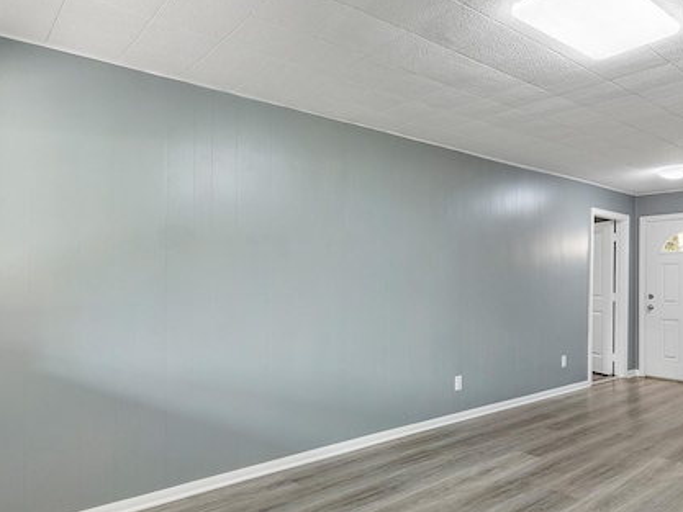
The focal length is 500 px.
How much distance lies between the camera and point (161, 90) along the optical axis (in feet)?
9.92

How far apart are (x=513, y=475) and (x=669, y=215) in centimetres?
482

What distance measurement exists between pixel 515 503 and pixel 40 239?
2931 millimetres

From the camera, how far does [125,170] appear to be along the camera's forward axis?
113 inches

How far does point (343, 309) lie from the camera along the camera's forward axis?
3.72 metres

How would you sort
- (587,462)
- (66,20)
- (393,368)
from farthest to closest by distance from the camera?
(393,368), (587,462), (66,20)

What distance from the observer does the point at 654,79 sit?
2.91 metres

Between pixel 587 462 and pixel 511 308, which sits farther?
pixel 511 308

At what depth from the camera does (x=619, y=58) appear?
8.73 feet

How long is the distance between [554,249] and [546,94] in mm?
2720

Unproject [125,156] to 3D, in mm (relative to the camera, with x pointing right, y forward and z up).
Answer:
(-1188, 2881, 543)

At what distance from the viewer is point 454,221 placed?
14.9 feet

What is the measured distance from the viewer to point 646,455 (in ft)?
11.5

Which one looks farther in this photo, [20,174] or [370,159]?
[370,159]

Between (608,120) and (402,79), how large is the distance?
5.64 ft

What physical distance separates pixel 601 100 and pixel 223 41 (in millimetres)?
2377

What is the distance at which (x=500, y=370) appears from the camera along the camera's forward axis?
4.86 metres

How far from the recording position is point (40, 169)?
2641 millimetres

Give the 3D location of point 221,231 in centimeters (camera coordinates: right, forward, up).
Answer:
(-74, 319, 14)

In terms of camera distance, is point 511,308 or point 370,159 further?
point 511,308

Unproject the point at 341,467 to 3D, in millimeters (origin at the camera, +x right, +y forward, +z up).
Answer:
(4, 3365, -1453)

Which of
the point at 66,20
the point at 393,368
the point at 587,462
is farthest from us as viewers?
the point at 393,368

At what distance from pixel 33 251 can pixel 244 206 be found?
3.90ft
